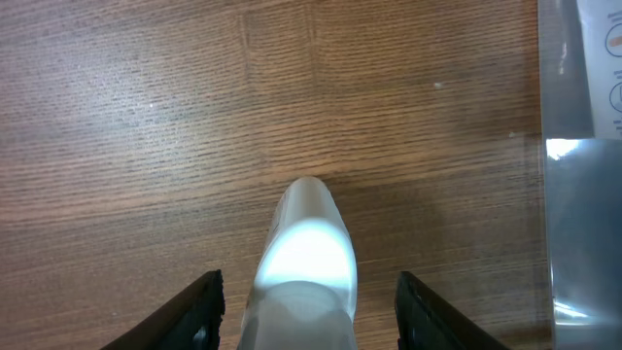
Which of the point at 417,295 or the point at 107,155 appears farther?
the point at 107,155

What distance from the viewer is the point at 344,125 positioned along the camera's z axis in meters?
0.17

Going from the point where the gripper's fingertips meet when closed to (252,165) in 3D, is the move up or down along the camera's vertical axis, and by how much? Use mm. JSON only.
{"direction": "up", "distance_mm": 39}

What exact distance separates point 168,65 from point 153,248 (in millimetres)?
105

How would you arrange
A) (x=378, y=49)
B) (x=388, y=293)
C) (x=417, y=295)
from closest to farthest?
(x=417, y=295), (x=378, y=49), (x=388, y=293)

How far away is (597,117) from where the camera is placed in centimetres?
17.3

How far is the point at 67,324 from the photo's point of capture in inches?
7.55

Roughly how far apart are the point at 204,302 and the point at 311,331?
2.8 centimetres

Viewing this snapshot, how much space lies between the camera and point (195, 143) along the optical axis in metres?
0.18

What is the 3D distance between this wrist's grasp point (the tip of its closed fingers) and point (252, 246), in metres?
0.10

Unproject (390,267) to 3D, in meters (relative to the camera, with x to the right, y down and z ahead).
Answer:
(0.047, 0.054, 0.186)

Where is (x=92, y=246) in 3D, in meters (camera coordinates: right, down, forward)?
(-0.129, 0.042, 0.185)

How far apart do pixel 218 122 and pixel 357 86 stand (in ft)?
0.26

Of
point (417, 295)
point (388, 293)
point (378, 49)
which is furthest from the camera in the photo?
point (388, 293)

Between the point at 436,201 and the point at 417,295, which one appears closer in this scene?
the point at 417,295

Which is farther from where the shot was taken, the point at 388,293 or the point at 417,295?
the point at 388,293

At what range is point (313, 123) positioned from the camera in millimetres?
174

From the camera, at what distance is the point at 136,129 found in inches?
6.88

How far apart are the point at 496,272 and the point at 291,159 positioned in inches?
5.47

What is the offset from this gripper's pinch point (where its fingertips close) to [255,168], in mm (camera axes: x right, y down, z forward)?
(-31, -38, 83)

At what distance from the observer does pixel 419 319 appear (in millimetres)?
75

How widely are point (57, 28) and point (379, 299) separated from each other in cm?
23.5

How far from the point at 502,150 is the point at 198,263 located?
18.7 centimetres

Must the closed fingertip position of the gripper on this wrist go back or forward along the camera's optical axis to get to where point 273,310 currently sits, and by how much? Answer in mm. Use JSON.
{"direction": "back", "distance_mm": 17}

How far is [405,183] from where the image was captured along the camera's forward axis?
0.587 ft

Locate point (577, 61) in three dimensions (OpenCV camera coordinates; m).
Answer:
(0.144, -0.062, 0.168)

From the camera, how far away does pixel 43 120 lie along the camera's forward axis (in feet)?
0.57
